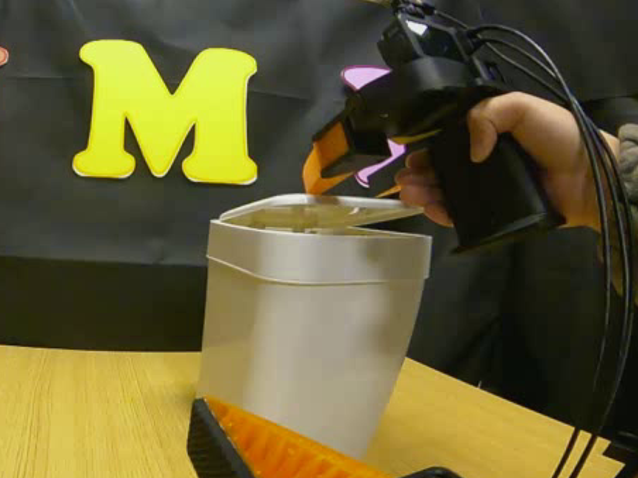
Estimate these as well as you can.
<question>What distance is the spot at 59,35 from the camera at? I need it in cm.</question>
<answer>68.0 centimeters.</answer>
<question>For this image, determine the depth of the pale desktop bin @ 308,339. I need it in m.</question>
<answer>It's 0.392 meters away.</answer>
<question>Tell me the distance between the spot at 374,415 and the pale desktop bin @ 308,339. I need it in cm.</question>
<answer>That's roughly 15.5 centimeters.</answer>
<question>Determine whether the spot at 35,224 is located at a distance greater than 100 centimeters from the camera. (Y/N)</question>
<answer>N</answer>
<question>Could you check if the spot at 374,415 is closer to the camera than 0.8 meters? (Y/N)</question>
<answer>Y</answer>
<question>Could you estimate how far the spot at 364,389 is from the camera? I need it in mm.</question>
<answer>It's 440 millimeters away.</answer>
